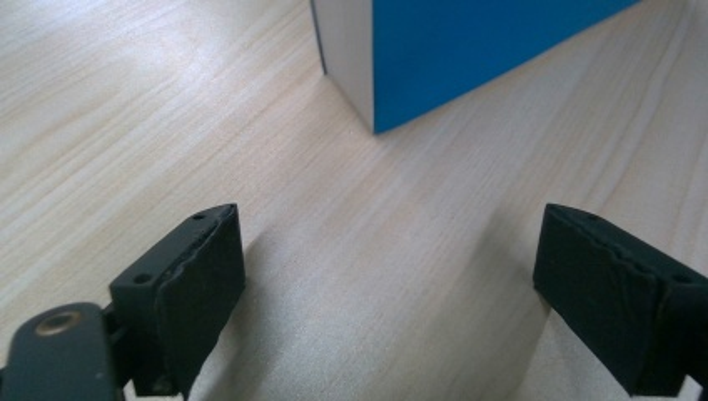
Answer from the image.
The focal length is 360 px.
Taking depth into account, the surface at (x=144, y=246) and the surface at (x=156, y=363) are 6 cm apart.
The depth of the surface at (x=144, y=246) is 11 cm.
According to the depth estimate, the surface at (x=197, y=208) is 12 cm from the camera.
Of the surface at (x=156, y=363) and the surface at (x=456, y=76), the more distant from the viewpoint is the surface at (x=456, y=76).
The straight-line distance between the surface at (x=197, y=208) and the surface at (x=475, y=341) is 9 cm.
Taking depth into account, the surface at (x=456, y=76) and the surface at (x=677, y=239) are 9 cm apart.
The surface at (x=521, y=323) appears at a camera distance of 10 cm.
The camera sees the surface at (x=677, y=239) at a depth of 11 cm.
